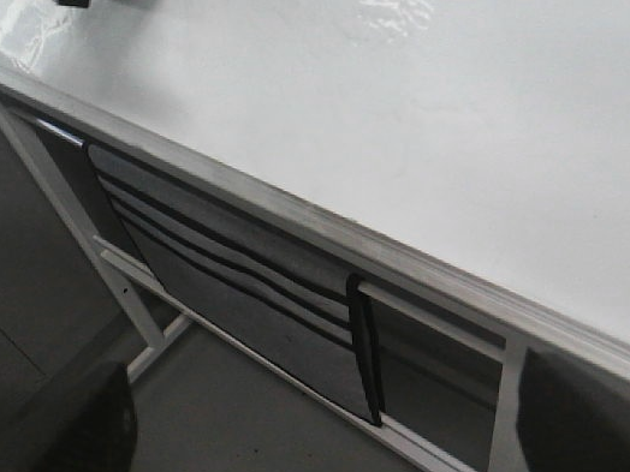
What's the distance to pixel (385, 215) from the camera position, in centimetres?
37.4 cm.
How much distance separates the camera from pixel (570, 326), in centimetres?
31.5 cm from the camera.
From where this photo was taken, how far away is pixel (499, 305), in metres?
0.336 m from the camera.
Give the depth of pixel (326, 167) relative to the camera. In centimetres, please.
Depth: 39.5 cm.
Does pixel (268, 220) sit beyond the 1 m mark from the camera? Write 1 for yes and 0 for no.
0
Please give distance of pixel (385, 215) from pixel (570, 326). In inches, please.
~4.9 in
